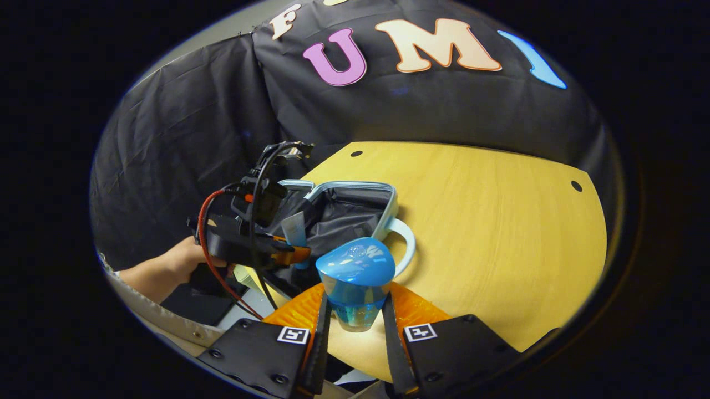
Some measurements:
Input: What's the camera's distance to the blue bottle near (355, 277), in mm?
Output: 84 mm
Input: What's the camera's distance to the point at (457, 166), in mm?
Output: 462 mm
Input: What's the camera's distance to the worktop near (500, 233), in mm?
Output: 265 mm
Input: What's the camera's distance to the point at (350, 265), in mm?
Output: 89 mm
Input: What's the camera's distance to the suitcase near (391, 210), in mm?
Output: 355 mm
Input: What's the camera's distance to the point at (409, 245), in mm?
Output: 274 mm
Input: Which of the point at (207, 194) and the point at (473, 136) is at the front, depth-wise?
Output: the point at (473, 136)
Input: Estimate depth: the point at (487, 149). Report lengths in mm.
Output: 486 mm
